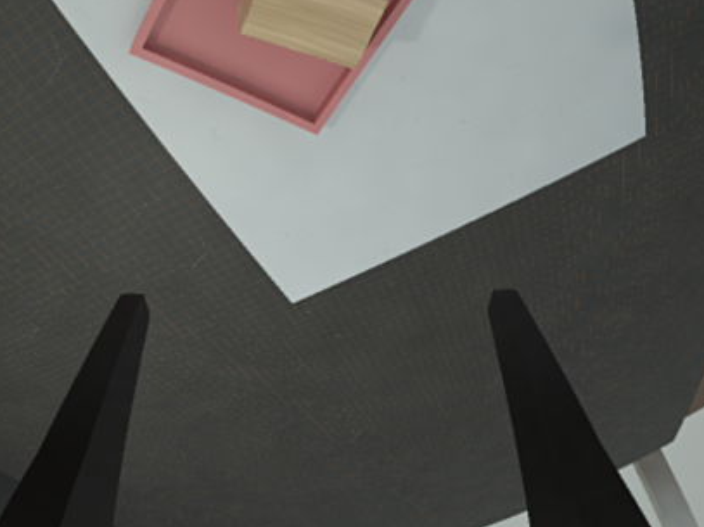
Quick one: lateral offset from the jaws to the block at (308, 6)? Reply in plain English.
0.3 centimeters to the left to line up with the block at (308, 6).
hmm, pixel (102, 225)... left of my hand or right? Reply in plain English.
It's left for pixel (102, 225).
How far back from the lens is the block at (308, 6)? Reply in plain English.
Roughly 25.6 centimeters.
